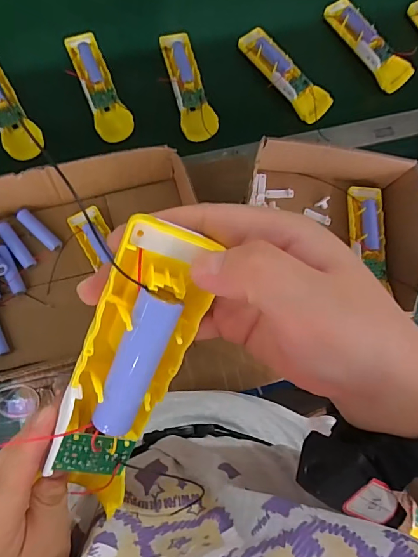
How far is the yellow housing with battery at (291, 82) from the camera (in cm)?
59.5
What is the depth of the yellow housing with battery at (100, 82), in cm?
56.7
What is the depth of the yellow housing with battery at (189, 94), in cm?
57.5
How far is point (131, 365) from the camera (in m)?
0.165
